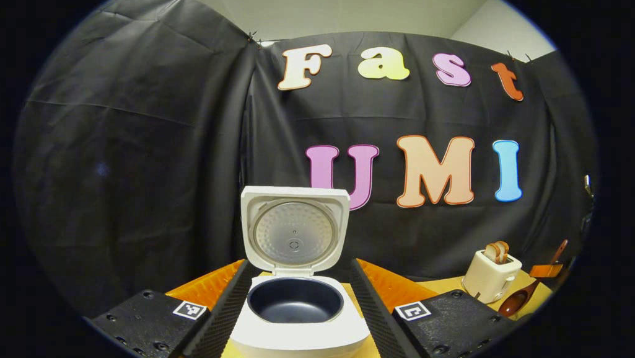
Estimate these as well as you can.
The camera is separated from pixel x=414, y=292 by 3.5 inches.
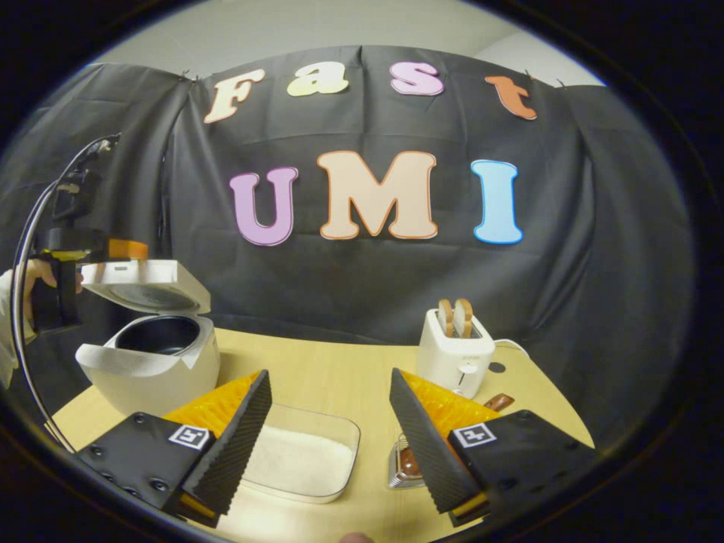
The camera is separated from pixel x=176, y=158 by 24.7 inches.
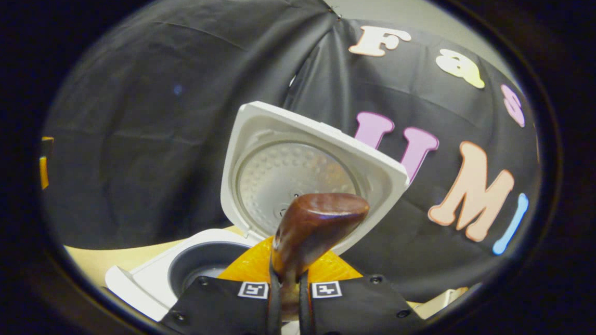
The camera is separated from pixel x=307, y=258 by 2.8 inches.
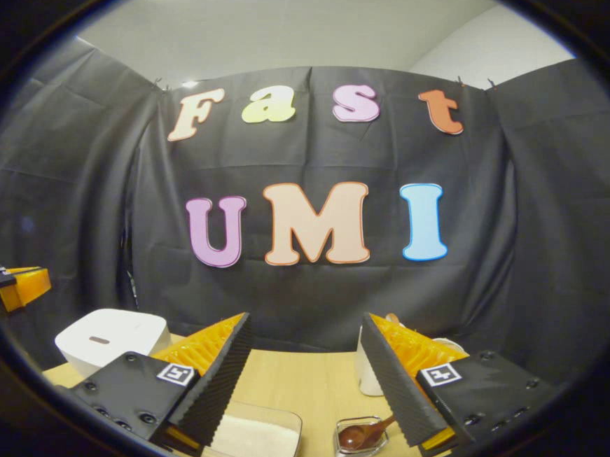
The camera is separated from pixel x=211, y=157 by 32.9 inches.
